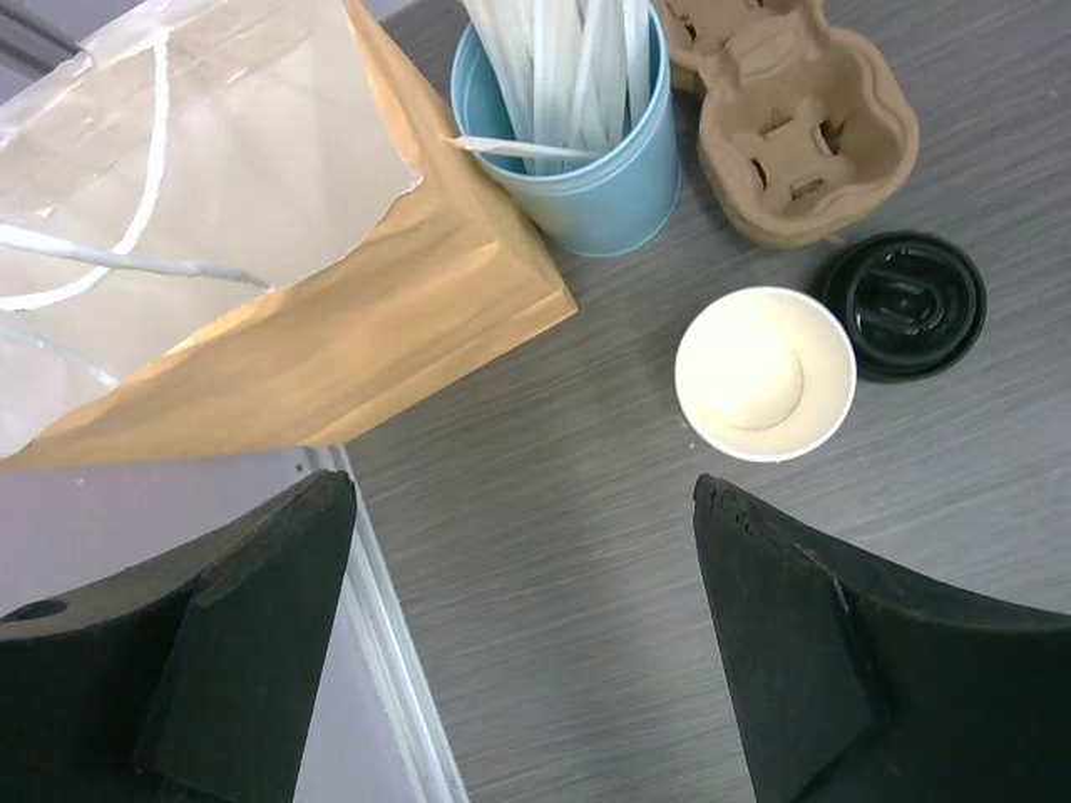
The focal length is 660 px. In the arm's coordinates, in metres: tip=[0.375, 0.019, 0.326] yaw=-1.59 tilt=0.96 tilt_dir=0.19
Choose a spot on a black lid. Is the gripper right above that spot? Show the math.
Black lid: pixel (906, 293)
Going straight down, the gripper lands at: (652, 455)
Offset right in the image: about 0.148 m
Offset up in the image: about 0.094 m
Image right, in the arm's axes = (cos(yaw), sin(yaw)) = (cos(-1.59), sin(-1.59)) = (-0.019, -1.000)
Image up, in the arm's axes = (-sin(yaw), cos(yaw)) = (1.000, -0.019)
Move = offset right * image right + offset up * image up = 0.148 * (-0.019, -1.000) + 0.094 * (1.000, -0.019) = (0.091, -0.150) m
Target = tip + move = (0.375, 0.019) + (0.091, -0.150) = (0.466, -0.131) m
Distance to move = sqrt(0.091^2 + (-0.150)^2) = 0.175 m
Lined up (within 0.02 m)? 0.175 >= 0.02, so no
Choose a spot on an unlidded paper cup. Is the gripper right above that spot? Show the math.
Unlidded paper cup: pixel (763, 377)
Going straight down, the gripper lands at: (652, 455)
Offset right in the image: about 0.066 m
Offset up in the image: about 0.043 m
Image right, in the arm's axes = (cos(yaw), sin(yaw)) = (cos(-1.59), sin(-1.59)) = (-0.019, -1.000)
Image up, in the arm's axes = (-sin(yaw), cos(yaw)) = (1.000, -0.019)
Move = offset right * image right + offset up * image up = 0.066 * (-0.019, -1.000) + 0.043 * (1.000, -0.019) = (0.042, -0.067) m
Target = tip + move = (0.375, 0.019) + (0.042, -0.067) = (0.417, -0.048) m
Distance to move = sqrt(0.042^2 + (-0.067)^2) = 0.079 m
Lined up (within 0.02 m)? 0.079 >= 0.02, so no
